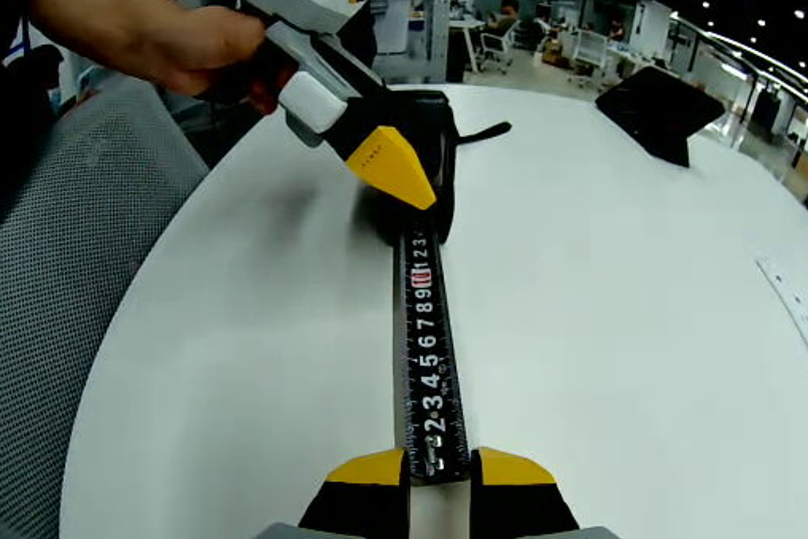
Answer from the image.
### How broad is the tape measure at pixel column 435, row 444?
1.0 in

